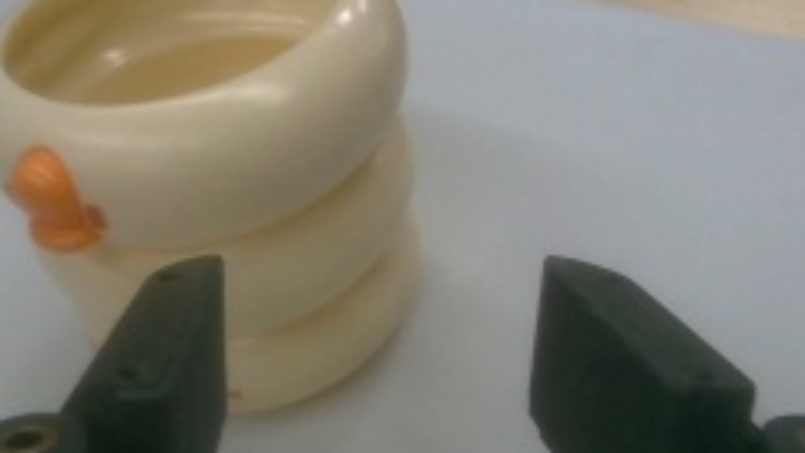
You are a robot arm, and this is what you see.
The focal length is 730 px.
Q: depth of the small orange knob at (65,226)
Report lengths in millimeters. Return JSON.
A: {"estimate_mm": 142}
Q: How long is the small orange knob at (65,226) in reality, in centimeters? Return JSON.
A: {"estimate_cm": 2.0}
